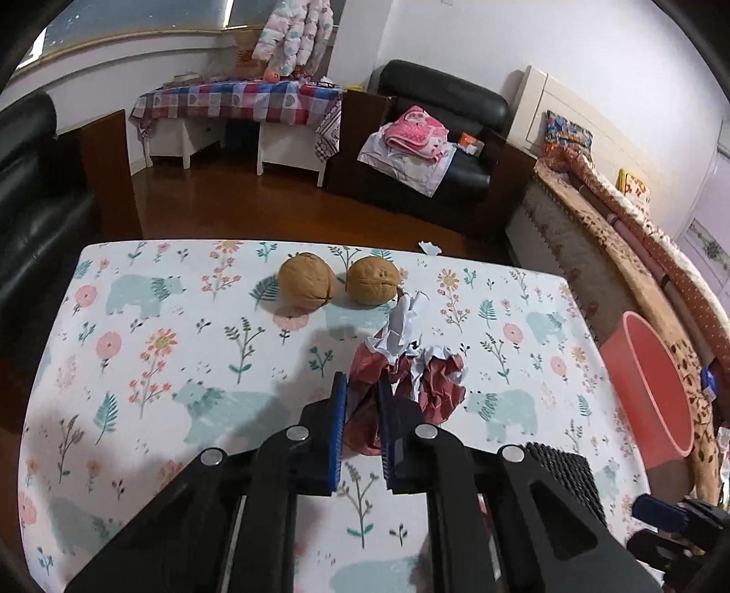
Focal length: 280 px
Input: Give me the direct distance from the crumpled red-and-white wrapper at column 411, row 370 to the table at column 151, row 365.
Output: 15 centimeters
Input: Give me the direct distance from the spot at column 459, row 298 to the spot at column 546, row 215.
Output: 104 centimeters
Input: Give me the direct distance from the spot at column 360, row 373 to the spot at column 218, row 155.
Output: 194 centimeters
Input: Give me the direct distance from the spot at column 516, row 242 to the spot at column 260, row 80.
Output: 149 centimeters
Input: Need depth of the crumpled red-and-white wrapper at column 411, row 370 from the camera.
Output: 13 centimeters
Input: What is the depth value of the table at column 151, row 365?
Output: 13 centimeters
